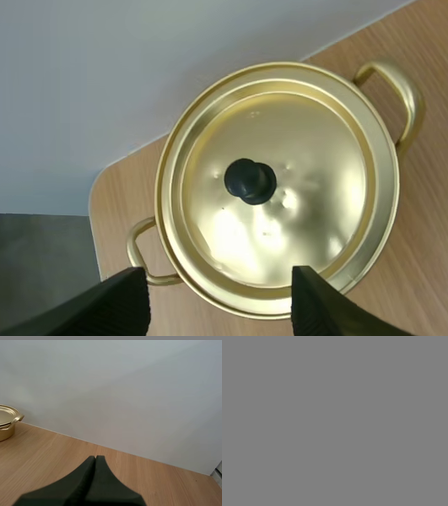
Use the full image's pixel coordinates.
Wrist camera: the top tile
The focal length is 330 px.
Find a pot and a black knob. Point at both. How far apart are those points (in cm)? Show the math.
Pot: pixel (385, 219), depth: about 18.6 cm
Black knob: pixel (249, 180), depth: about 19.4 cm
Offset in the image plane: about 8.0 cm
Depth offset = 19.4 - 18.6 = 0.8 cm
Straight-line distance = sqrt(offset in the image plane^2 + depth offset^2) = sqrt(8.0^2 + 0.8^2) = 8.0 cm
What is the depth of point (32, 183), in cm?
35.8
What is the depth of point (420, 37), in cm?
25.7
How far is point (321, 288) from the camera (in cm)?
9.3
